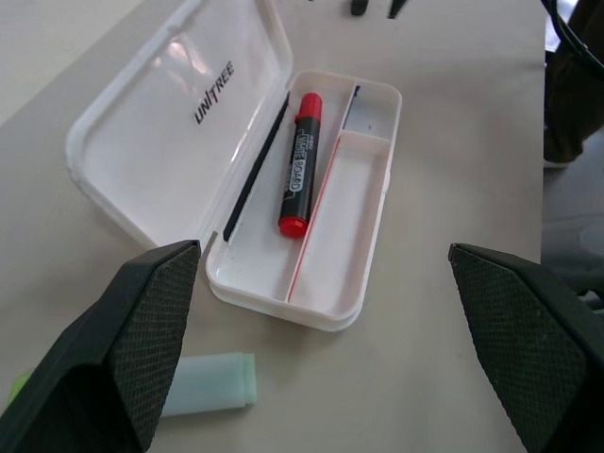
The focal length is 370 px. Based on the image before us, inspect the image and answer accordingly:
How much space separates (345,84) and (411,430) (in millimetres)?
236

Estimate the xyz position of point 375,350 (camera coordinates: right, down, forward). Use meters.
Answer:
(0.037, 0.062, 0.187)

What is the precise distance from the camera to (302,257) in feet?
0.69

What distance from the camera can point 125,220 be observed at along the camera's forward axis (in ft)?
0.52

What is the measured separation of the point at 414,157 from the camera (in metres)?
0.26

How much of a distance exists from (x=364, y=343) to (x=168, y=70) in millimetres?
166

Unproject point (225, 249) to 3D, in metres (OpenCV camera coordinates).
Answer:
(-0.043, 0.013, 0.213)

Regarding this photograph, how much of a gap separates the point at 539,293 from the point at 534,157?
0.23 meters

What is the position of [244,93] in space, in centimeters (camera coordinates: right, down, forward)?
(-3.6, -8.7, 24.1)

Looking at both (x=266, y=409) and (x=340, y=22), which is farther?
(x=340, y=22)

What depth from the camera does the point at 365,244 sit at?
21.4cm

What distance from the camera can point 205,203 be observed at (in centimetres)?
20.8

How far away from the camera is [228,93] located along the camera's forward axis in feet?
0.74

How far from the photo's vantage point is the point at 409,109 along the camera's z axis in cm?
28.2

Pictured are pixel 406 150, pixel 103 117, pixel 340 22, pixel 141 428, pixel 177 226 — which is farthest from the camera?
pixel 340 22

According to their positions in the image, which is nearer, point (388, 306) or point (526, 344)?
point (526, 344)

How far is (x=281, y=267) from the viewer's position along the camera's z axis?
8.23 inches

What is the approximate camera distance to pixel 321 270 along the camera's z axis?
0.21 m

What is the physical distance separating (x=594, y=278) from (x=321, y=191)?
322mm

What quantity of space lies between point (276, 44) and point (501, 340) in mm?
258

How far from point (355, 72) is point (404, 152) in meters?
0.10

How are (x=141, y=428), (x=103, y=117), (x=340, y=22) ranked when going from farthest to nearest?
(x=340, y=22) → (x=103, y=117) → (x=141, y=428)

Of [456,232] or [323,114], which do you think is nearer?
[456,232]
